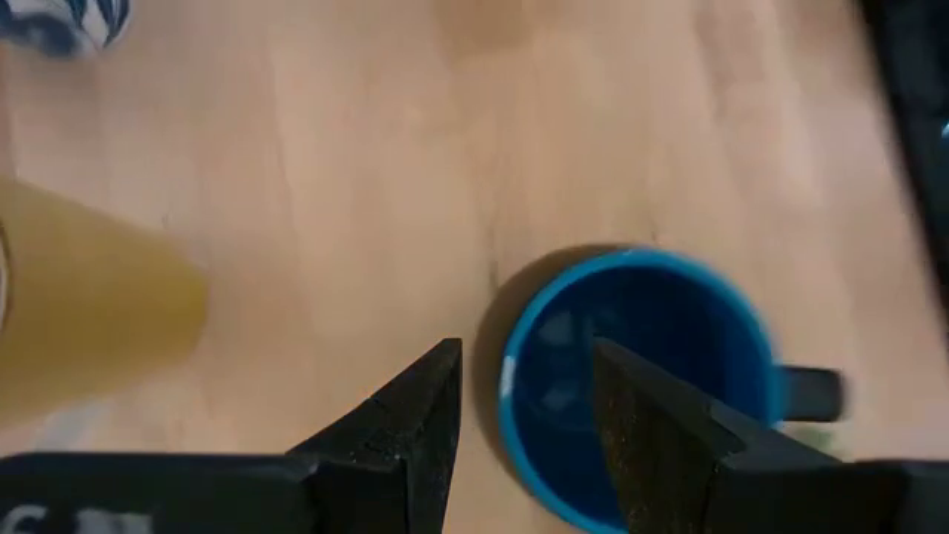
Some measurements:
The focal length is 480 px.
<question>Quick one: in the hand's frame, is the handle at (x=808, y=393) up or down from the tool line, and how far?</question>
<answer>Down 9.5 centimeters.</answer>
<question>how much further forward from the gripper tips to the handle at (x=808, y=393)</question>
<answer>12.4 centimeters.</answer>
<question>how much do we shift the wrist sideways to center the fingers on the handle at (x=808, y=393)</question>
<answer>Right 16.8 centimeters.</answer>
